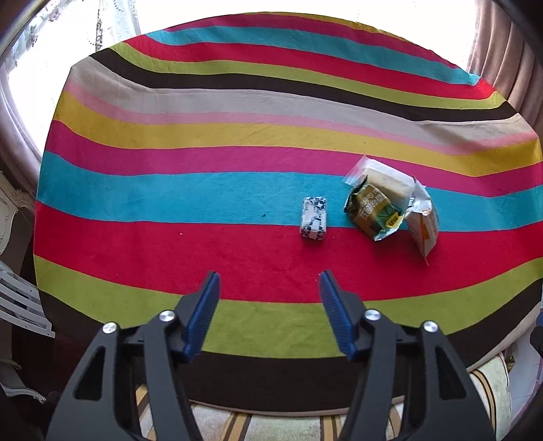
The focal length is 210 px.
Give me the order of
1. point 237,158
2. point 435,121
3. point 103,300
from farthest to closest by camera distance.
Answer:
1. point 435,121
2. point 237,158
3. point 103,300

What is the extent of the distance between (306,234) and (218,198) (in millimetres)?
94

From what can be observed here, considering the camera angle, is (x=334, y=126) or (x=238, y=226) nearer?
(x=238, y=226)

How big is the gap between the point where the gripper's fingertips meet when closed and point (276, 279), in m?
0.033

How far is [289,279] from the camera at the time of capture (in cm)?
16.2

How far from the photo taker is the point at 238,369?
0.125 m

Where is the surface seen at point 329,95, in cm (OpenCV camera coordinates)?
(9.9, -21.8, 30.0)

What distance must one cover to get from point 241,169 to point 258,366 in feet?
0.627

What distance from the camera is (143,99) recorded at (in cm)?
25.4

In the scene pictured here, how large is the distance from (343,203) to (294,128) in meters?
0.130

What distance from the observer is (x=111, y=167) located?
0.218m

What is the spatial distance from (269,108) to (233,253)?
0.721ft

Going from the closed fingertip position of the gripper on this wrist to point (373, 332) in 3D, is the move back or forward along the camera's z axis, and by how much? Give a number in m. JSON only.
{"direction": "back", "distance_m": 0.065}

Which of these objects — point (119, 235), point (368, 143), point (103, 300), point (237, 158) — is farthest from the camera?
point (368, 143)

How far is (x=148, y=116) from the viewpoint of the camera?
25.1 centimetres

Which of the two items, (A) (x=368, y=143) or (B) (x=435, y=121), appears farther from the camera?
(B) (x=435, y=121)

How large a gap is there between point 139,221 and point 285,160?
17.4 centimetres

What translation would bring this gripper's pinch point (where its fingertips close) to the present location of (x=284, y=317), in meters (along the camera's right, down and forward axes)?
(0.010, 0.036, 0.016)

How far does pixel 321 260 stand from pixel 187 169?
0.175 meters

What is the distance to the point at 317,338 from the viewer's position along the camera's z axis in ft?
0.448

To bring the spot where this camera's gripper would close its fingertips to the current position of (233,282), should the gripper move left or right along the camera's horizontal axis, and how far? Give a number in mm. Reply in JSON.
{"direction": "left", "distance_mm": 30}

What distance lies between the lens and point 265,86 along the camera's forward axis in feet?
0.958

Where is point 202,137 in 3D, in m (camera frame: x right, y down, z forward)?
(-0.090, -0.112, 0.247)

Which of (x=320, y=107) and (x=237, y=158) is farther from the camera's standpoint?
(x=320, y=107)

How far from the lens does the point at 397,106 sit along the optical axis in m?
0.308

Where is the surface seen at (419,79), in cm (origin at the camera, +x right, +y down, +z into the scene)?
(34.8, -33.6, 30.6)

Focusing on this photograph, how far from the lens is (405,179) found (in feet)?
0.613
